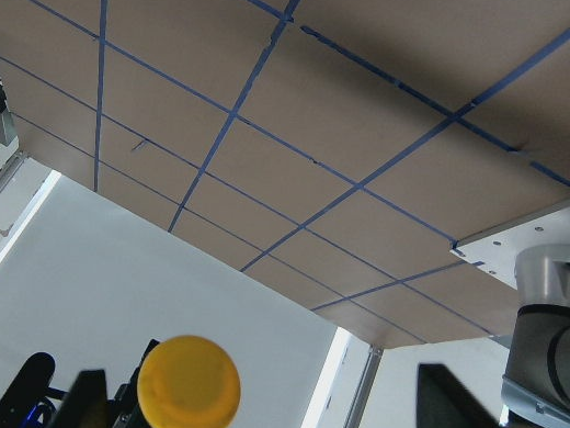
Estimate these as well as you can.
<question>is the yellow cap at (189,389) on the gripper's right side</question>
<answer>no</answer>
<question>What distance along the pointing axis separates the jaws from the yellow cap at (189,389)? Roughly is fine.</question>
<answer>Approx. 0.04 m.</answer>
